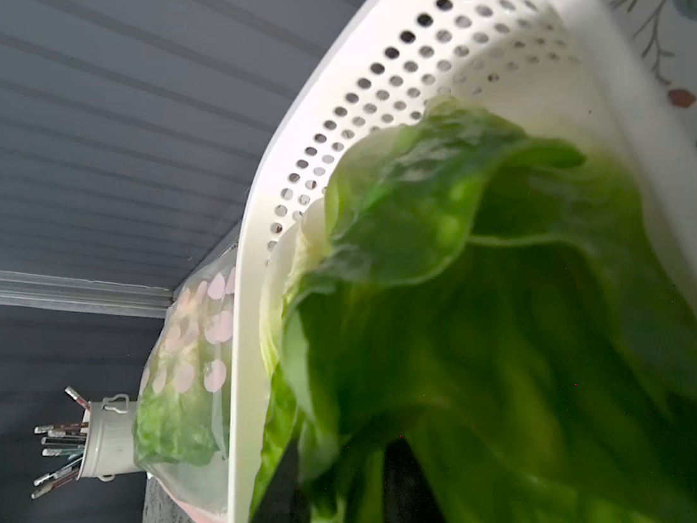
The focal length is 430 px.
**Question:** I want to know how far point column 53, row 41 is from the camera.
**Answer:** Approx. 315 millimeters

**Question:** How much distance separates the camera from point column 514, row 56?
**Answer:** Approx. 186 millimeters

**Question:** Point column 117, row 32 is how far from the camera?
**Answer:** Approx. 310 millimeters

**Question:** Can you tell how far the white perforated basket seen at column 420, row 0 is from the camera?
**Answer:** Approx. 171 millimeters

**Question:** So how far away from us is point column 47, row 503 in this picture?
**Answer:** Approx. 746 millimeters

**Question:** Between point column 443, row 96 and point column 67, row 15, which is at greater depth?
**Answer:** Point column 67, row 15

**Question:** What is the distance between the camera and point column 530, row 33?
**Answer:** Approx. 167 millimeters

